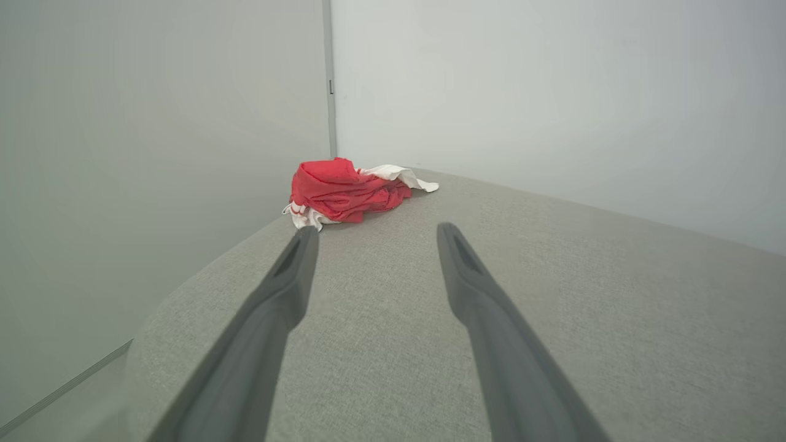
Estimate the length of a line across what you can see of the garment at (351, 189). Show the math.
Real size ≈ 18.9 cm
Edge pixels: (290, 198), (422, 180)
Apparent size = √((422 - 290)² + (198 - 180)²) = 133 px
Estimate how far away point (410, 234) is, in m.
0.37
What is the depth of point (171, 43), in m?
0.47
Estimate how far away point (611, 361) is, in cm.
22.9
